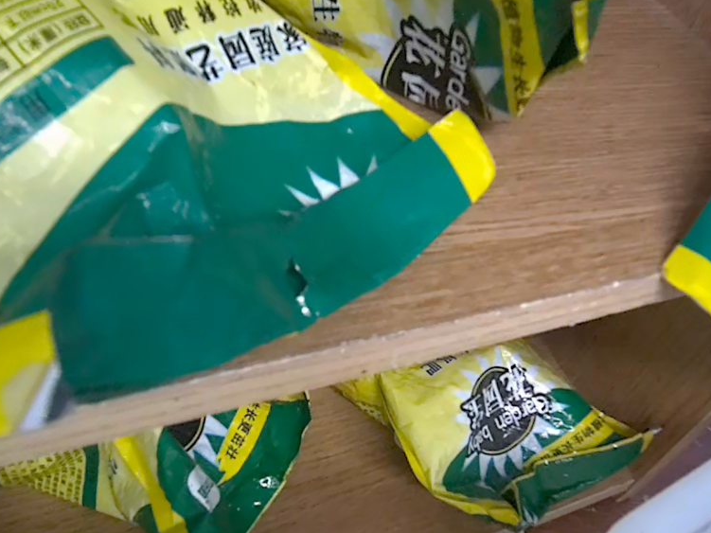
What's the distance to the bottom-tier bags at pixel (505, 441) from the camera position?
~25.9 cm

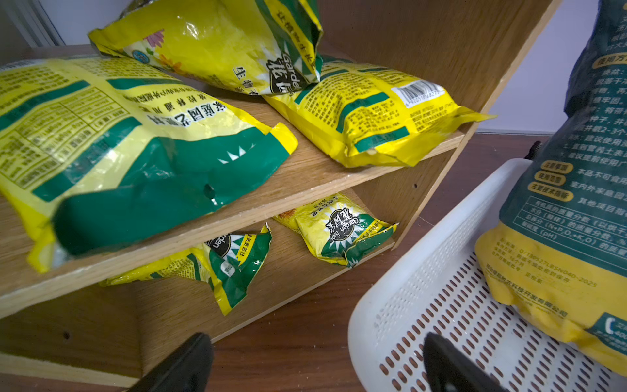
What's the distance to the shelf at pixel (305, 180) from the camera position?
~13.2 cm

